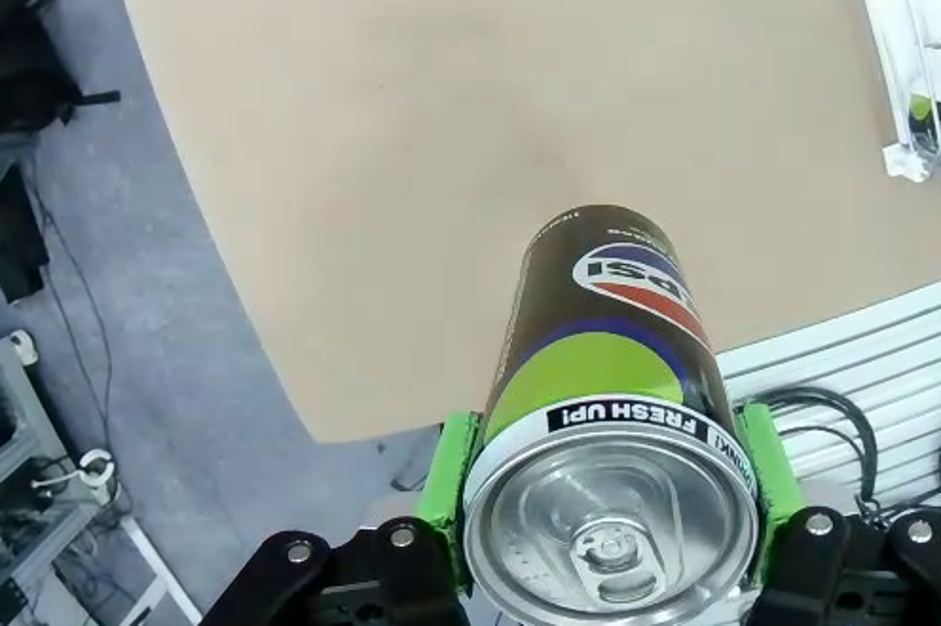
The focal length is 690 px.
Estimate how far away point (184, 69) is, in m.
0.459
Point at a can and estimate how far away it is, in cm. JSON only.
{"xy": [611, 492], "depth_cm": 10.6}
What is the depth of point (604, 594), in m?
0.109
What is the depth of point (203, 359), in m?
1.622
